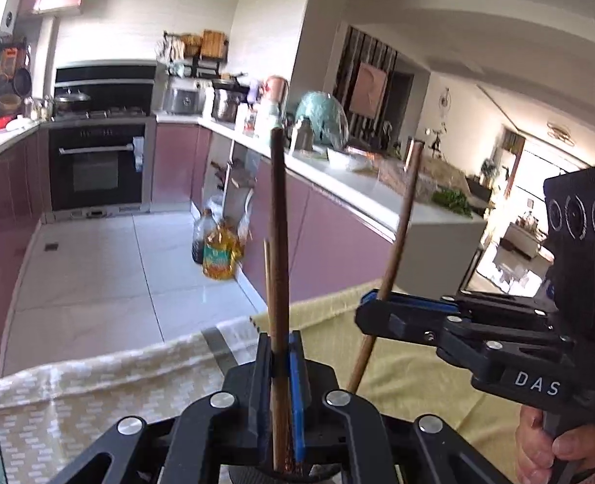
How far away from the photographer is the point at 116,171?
6.215ft

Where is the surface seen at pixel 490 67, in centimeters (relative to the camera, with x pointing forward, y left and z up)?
(282.5, -255.2, 231.9)

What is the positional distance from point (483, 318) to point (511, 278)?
15.435ft

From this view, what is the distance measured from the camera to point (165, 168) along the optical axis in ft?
6.930

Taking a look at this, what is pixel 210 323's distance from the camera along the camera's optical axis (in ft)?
4.438

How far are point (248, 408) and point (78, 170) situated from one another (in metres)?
2.328

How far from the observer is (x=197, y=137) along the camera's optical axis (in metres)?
2.131

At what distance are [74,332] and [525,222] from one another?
5.814 m

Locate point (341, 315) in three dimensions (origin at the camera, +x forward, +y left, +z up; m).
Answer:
(0.453, -0.069, -0.112)

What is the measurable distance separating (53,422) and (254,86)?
1981 mm

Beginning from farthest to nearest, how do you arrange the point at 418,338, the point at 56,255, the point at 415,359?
the point at 56,255 > the point at 415,359 > the point at 418,338

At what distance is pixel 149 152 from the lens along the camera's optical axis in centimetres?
196.7

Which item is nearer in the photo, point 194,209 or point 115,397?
point 115,397

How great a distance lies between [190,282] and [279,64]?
4.749 ft

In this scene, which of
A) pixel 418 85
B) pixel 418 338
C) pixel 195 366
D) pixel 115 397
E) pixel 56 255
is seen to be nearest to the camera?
pixel 418 338

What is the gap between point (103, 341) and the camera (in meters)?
1.057

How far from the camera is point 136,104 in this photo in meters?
2.034

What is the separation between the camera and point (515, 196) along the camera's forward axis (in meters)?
5.212

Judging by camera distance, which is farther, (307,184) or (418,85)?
(418,85)

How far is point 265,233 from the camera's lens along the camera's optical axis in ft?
4.517

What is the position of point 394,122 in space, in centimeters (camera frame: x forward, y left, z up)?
(398.7, -142.4, 176.0)

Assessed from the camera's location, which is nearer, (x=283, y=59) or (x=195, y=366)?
(x=195, y=366)

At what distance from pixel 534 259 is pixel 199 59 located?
4966mm
